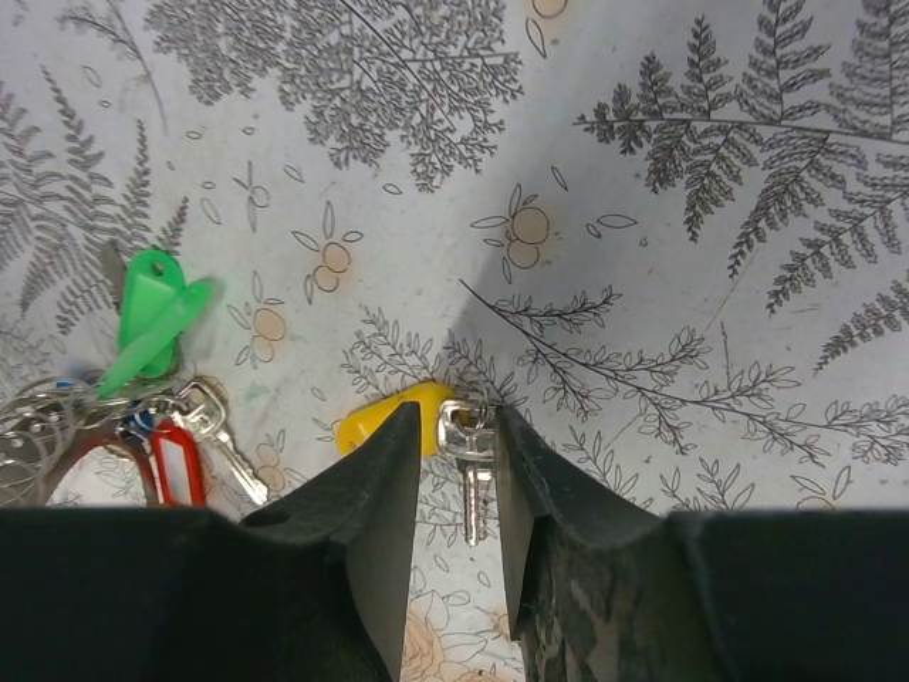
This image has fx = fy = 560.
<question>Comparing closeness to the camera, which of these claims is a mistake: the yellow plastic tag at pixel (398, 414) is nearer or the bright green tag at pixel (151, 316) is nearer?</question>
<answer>The bright green tag is nearer</answer>
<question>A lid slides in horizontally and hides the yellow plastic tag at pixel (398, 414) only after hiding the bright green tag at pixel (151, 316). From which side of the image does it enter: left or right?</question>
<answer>Left</answer>
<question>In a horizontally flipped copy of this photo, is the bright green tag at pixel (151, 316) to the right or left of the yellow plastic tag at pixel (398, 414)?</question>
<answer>Right</answer>
